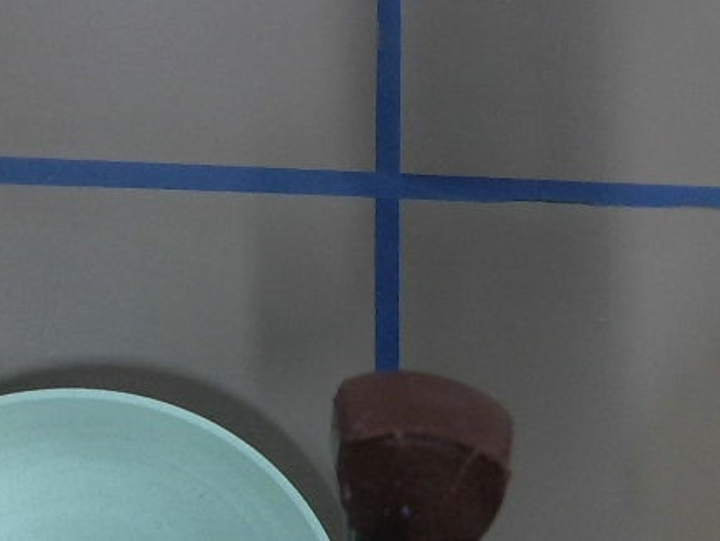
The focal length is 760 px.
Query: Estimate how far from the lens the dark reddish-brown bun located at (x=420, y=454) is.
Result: 13 centimeters
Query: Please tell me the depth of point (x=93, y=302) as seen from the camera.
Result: 28 centimeters
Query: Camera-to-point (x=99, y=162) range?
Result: 28 centimeters
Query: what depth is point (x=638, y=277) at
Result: 32 centimeters
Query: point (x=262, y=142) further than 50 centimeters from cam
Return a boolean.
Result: false
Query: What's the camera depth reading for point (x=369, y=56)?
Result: 30 centimeters
